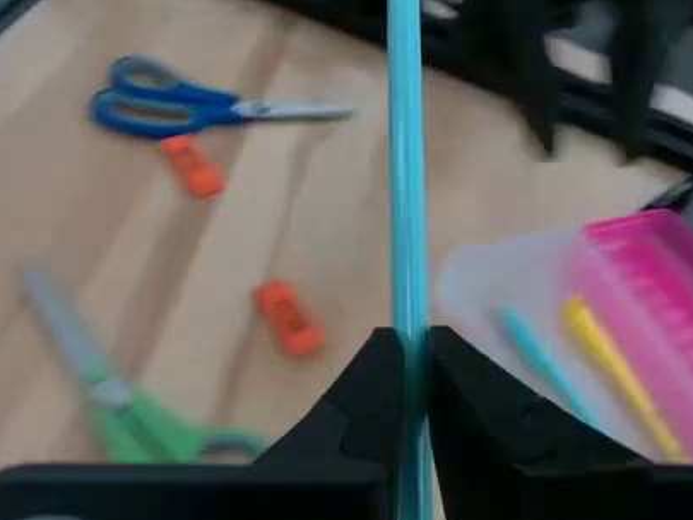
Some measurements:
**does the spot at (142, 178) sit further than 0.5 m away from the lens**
no

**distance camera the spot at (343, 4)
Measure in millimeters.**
507

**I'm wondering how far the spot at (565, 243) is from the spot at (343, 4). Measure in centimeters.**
29.8

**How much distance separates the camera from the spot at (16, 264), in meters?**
0.290

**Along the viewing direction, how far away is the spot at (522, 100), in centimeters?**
19.9

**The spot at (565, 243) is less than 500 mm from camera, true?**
yes

